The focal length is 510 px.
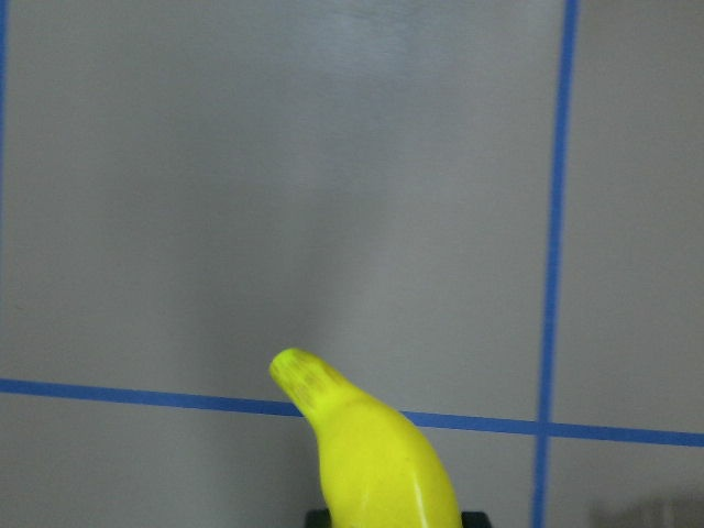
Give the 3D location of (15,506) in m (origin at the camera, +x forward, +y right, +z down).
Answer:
(0.369, -0.246, 0.179)

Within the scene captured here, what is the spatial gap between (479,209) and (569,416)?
16.5 centimetres

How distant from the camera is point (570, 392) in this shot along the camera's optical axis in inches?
14.59

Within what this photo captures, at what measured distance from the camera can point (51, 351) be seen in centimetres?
36.5

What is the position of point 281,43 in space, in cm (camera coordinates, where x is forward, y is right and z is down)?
(35.9, -5.0, -15.5)

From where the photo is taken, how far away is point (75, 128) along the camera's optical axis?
1.178ft

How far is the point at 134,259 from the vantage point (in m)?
0.363

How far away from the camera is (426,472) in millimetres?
142

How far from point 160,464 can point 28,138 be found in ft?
0.828

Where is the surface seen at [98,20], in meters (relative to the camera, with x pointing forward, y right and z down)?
(0.356, -0.179, -0.171)

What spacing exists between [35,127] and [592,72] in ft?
1.305

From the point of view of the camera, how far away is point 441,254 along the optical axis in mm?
366

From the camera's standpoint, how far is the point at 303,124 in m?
0.361

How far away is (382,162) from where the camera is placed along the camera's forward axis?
0.363 meters

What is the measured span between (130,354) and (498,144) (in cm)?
30.5

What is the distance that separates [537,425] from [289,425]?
0.593ft

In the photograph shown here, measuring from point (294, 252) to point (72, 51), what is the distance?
8.31 inches

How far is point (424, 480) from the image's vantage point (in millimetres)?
140
